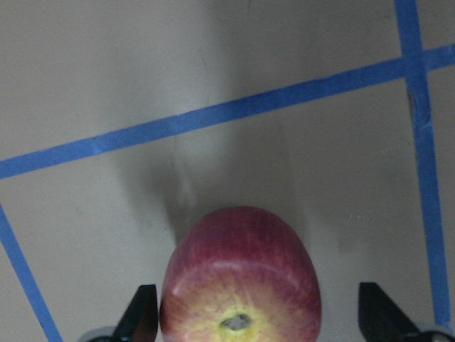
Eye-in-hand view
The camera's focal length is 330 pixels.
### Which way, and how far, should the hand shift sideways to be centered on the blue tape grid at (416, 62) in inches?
right by 3.1 inches

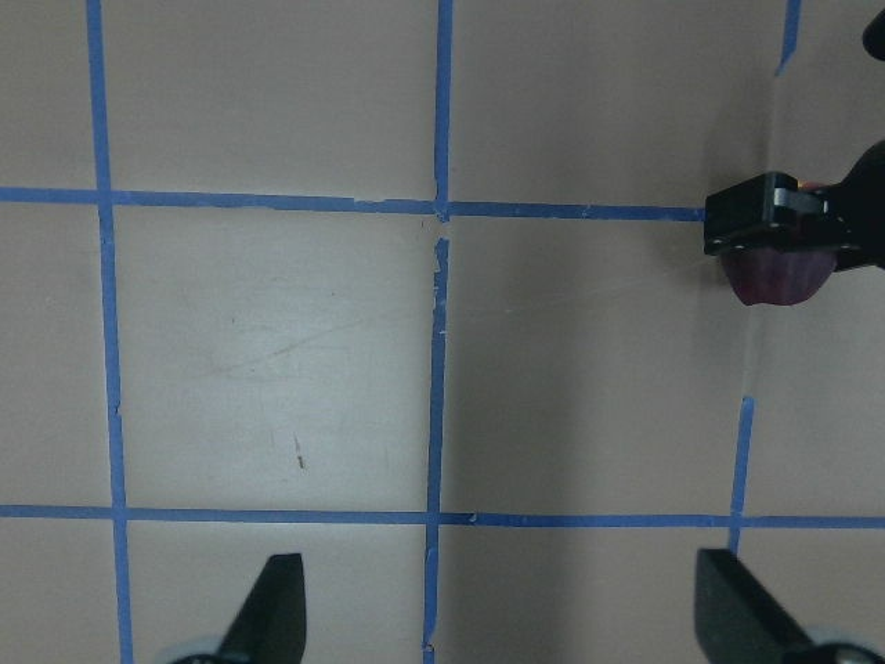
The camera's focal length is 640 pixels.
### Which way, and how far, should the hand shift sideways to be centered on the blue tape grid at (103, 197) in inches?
left by 10.1 inches

